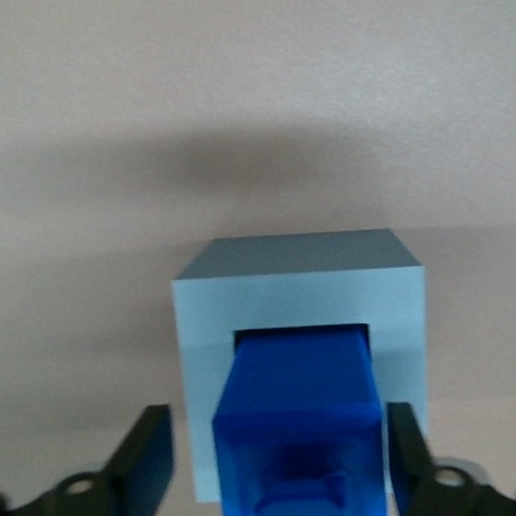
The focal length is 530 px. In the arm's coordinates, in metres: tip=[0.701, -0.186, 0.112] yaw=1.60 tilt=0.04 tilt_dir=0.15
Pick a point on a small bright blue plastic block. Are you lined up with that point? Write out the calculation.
Small bright blue plastic block: at (299, 414)
Where the gripper would land: (282, 412)
Error right in the image ≈ 0.005 m
Error up in the image ≈ 0.006 m
Image right, in the arm's axes = (cos(yaw), sin(yaw)) = (cos(1.60), sin(1.60)) = (-0.029, 1.000)
Image up, in the arm's axes = (-sin(yaw), cos(yaw)) = (-1.000, -0.029)
Move = error right × image right + error up × image up = 0.005 × (-0.029, 1.000) + 0.006 × (-1.000, -0.029) = (-0.006, 0.005) m
Target = tip + move = (0.701, -0.186) + (-0.006, 0.005) = (0.695, -0.181) m
Distance to move = √((-0.006)² + 0.005²) = 0.008 m
Lined up (within 0.02 m)? 0.008 < 0.02, so yes
